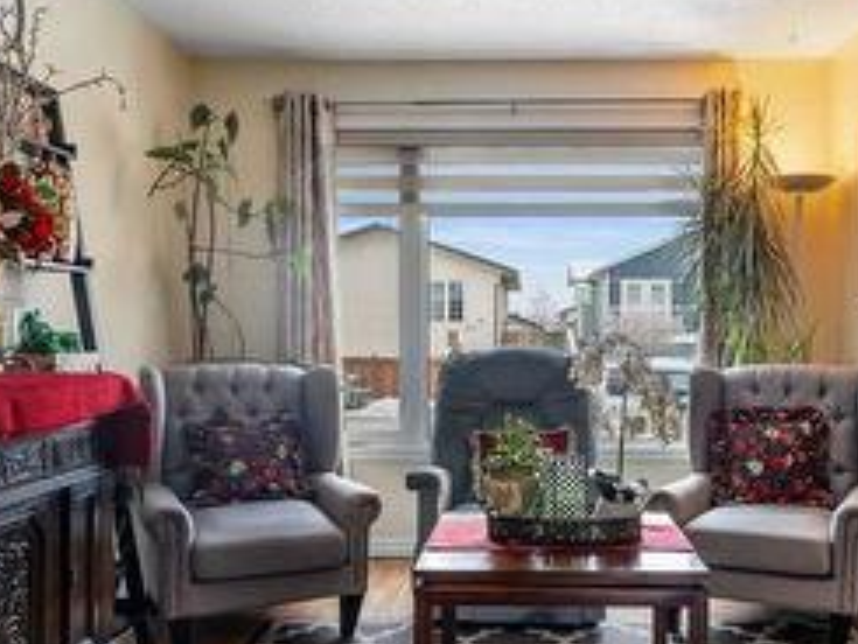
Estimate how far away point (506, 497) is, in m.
2.812
